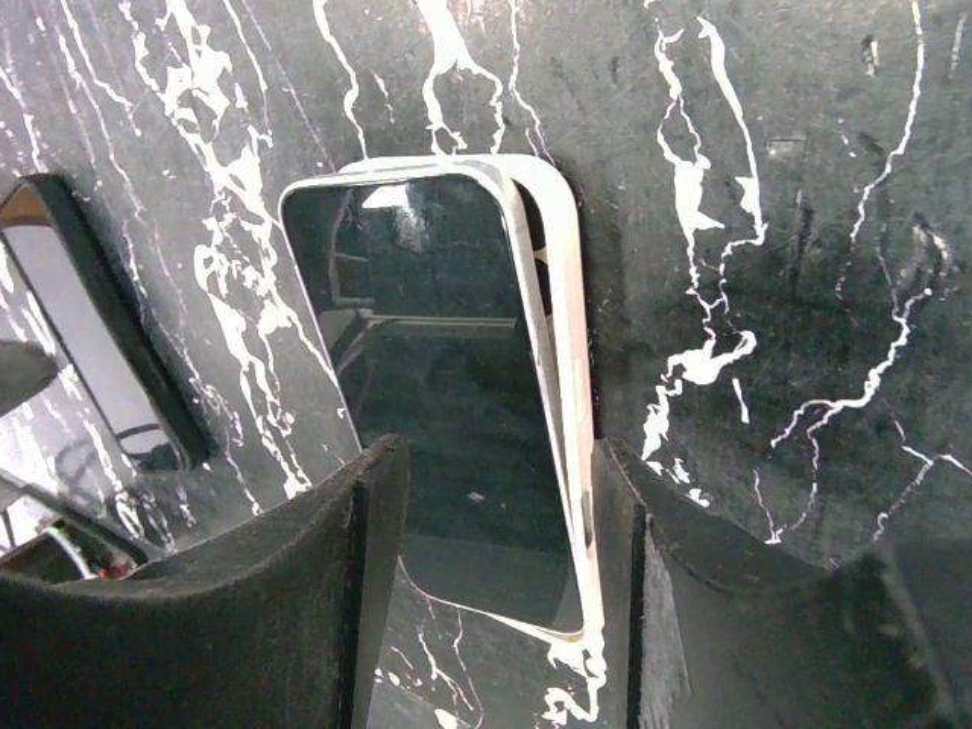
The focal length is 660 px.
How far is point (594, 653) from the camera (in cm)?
22.2
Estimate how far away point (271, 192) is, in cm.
21.4
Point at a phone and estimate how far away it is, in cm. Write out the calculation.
Position in the image: (49, 239)
Edges: (18, 183), (174, 470)
Size in the image = √((174 − 18)² + (470 − 183)²) = 327 px
Real size ≈ 14.6 cm
Distance from the camera = focal length × real size / size in the image = 660 × 14.6 / 327 = 29.5 cm
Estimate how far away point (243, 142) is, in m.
0.211
